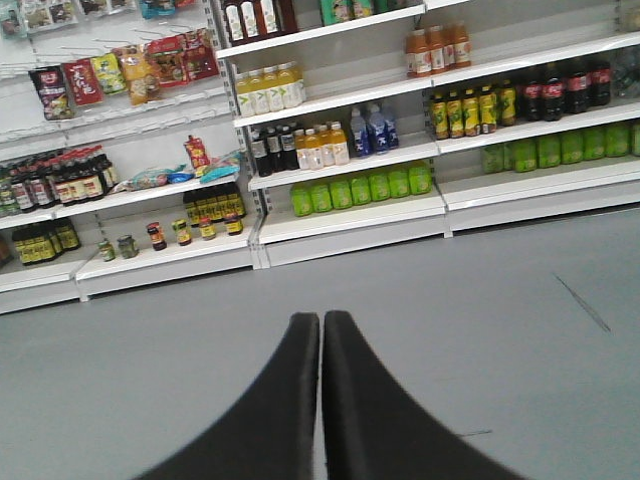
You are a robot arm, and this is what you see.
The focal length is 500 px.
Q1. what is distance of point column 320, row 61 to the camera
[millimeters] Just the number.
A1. 2396

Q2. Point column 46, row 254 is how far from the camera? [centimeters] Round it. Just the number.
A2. 267

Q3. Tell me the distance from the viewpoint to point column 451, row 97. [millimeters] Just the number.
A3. 2233

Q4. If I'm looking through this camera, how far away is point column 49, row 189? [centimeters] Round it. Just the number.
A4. 246

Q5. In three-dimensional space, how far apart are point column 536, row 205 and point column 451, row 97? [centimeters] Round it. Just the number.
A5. 61

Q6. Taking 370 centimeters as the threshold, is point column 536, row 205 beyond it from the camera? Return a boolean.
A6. false

